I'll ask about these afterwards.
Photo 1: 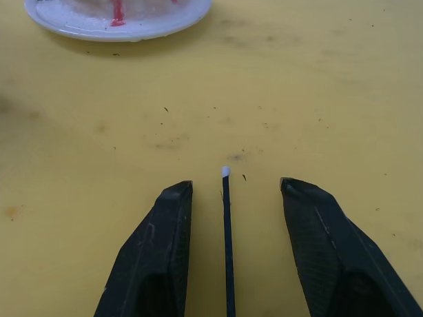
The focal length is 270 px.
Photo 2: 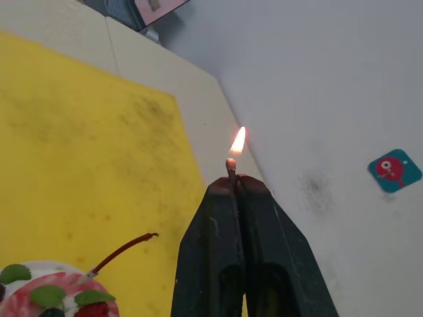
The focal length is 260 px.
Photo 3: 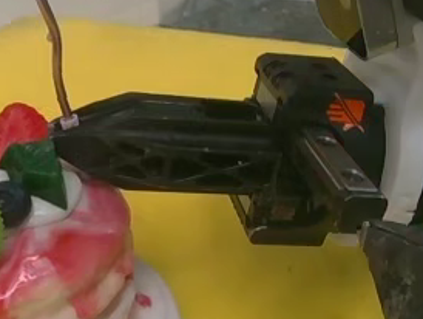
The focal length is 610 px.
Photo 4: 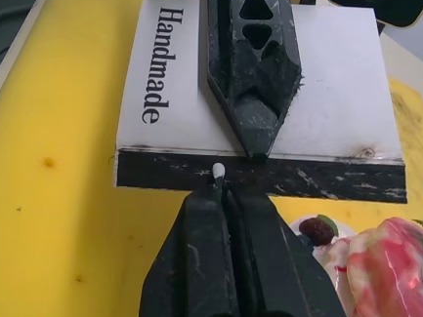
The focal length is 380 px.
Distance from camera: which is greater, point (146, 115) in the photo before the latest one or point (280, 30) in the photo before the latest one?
Point (280, 30) in the photo before the latest one
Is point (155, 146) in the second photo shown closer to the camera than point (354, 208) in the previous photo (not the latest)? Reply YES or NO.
NO
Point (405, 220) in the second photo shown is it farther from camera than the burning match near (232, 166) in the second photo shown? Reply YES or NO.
YES
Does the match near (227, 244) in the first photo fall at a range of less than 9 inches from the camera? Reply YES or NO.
YES
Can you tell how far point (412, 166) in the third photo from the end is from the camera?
19.6 inches
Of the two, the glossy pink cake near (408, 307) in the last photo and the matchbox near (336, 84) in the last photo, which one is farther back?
The glossy pink cake
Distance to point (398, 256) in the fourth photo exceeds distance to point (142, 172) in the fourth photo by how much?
3.1 inches
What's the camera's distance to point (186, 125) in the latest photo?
4.5 inches
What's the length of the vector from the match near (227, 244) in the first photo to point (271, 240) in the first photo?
0.6 inches
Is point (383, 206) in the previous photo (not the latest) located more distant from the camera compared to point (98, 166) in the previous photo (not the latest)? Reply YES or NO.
NO
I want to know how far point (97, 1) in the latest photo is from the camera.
10.6 inches
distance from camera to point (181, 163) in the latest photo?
4.4 inches
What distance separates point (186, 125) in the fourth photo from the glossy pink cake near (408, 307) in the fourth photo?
5.4 inches
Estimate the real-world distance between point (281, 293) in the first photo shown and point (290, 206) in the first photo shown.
1.1 inches
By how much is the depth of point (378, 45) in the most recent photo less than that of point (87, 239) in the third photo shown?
2.2 inches
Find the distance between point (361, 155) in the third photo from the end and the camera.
22.0 inches
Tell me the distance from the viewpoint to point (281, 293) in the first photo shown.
3.3 inches
